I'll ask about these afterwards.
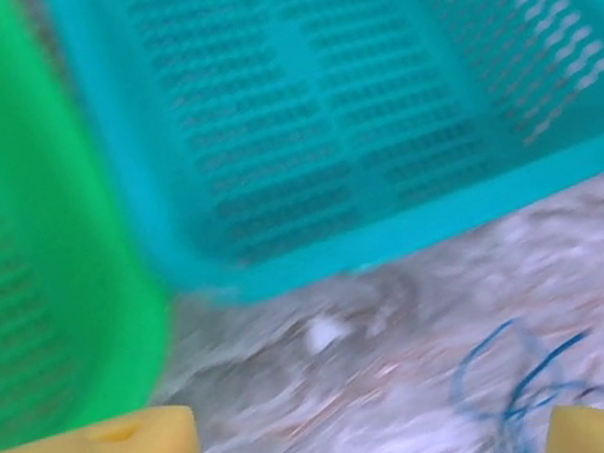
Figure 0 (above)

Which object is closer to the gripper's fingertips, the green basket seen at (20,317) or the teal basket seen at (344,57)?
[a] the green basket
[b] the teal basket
a
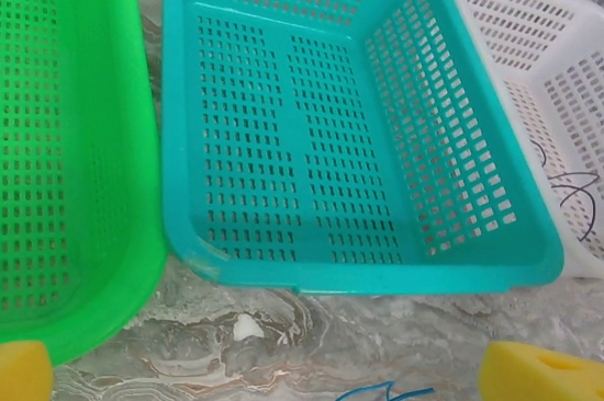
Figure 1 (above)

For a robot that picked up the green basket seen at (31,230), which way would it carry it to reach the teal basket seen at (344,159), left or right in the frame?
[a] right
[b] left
a
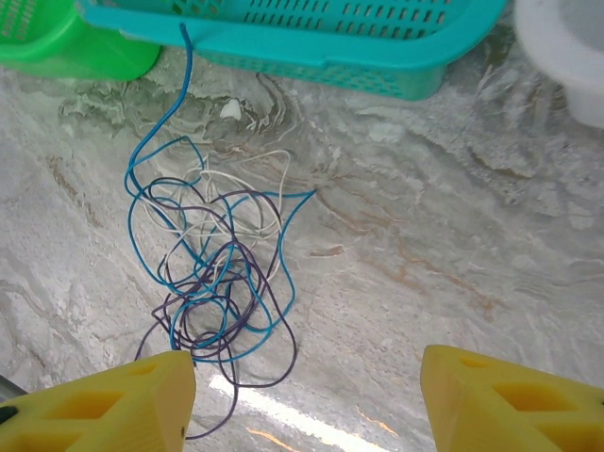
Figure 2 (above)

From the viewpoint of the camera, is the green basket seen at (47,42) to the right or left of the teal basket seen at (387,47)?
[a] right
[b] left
b
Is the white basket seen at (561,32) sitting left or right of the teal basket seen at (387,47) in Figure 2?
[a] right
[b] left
a
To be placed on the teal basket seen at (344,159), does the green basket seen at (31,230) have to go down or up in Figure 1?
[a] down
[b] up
b
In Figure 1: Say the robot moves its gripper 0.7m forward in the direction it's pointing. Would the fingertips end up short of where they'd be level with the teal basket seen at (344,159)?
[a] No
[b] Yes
a
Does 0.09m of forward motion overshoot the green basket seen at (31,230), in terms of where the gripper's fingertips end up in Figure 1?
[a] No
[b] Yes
a
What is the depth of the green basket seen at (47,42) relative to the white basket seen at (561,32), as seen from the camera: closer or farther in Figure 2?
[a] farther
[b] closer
a
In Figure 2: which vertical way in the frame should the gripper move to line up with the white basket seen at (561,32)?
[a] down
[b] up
b
